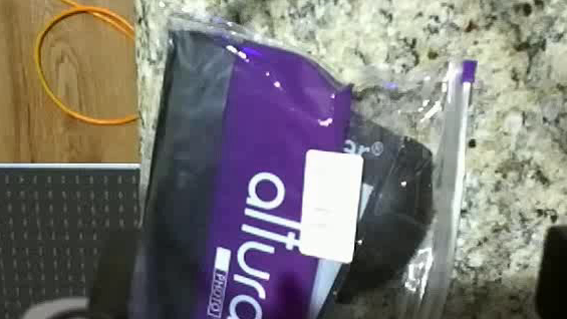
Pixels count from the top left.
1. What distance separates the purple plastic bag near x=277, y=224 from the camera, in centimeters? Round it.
35
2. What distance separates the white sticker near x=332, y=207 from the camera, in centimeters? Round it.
34
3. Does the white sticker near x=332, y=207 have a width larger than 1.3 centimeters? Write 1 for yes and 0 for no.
1
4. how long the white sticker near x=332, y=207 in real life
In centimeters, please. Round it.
5
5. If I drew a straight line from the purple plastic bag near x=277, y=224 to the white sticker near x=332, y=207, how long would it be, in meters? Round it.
0.03
